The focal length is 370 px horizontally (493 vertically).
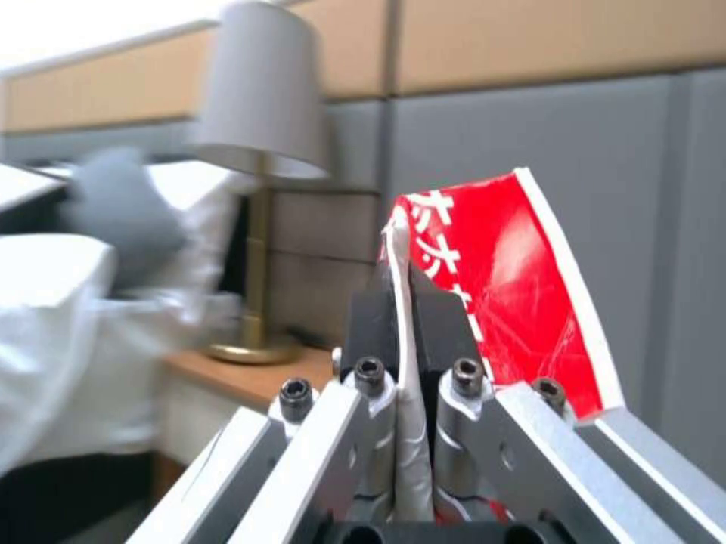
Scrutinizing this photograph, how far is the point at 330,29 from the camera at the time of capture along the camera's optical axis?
3.119ft

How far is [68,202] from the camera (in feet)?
2.317

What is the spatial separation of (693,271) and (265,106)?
0.799 m

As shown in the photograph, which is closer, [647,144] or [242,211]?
[647,144]

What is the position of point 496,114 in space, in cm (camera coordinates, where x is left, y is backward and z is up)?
(-27.5, -75.4, 24.4)

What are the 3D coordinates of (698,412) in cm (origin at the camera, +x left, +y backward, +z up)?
(-55.3, -59.7, -17.4)

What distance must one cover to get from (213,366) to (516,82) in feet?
2.503

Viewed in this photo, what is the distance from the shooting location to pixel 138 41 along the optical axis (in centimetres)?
133.6

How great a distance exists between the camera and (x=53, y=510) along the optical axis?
0.681m

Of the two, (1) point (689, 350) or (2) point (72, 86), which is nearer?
(1) point (689, 350)

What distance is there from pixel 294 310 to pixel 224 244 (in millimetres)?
240

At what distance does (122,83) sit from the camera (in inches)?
54.85

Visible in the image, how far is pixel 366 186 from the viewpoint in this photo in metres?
0.913

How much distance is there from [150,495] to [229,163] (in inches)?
24.39

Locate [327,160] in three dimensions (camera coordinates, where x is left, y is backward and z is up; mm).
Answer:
(86, -887, 202)

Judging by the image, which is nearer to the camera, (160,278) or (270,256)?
(160,278)

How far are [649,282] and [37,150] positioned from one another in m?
2.306

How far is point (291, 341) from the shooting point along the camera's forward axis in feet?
2.945

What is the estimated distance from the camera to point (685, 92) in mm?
599

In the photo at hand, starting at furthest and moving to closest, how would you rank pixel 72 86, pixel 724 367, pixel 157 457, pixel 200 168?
pixel 72 86 → pixel 200 168 → pixel 157 457 → pixel 724 367

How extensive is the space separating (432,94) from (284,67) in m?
0.326

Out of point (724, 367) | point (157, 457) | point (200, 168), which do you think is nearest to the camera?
point (724, 367)

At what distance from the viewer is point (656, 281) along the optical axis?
0.623 metres
